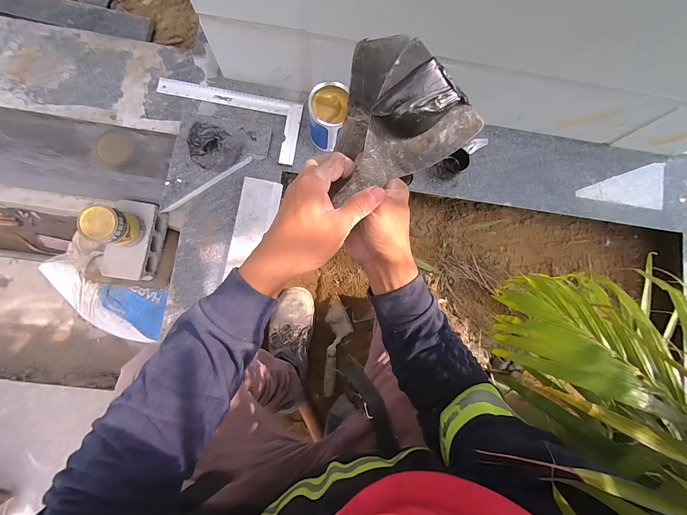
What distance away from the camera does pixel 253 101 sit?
0.737m

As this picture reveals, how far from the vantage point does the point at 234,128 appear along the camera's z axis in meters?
0.711

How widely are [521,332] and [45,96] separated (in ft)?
3.584

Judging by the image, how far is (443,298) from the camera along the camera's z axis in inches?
31.74

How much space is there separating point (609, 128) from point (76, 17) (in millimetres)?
1504

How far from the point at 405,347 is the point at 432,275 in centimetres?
51.1

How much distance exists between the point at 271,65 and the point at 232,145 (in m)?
0.209

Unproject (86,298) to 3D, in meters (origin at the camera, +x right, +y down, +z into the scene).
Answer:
(-1.466, 0.233, 1.658)

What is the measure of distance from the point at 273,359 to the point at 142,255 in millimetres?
1301

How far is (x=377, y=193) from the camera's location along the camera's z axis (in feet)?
0.886

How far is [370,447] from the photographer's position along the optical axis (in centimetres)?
44.2

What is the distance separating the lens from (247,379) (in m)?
0.406

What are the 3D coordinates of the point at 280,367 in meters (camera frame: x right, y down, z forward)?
(-0.127, 0.219, 0.581)

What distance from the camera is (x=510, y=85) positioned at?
0.748 metres

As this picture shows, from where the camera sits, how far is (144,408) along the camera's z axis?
0.729ft

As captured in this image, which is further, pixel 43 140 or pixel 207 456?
pixel 43 140

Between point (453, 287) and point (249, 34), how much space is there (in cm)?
79.7

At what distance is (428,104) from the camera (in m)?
0.243

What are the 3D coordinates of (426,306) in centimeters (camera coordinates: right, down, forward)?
(9.5, 5.6, 33.1)

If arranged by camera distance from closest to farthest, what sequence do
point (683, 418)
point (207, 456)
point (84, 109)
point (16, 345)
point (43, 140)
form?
point (683, 418)
point (207, 456)
point (84, 109)
point (43, 140)
point (16, 345)

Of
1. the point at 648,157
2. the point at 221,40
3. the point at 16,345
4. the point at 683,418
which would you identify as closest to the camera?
the point at 683,418

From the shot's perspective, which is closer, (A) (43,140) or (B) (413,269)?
(B) (413,269)
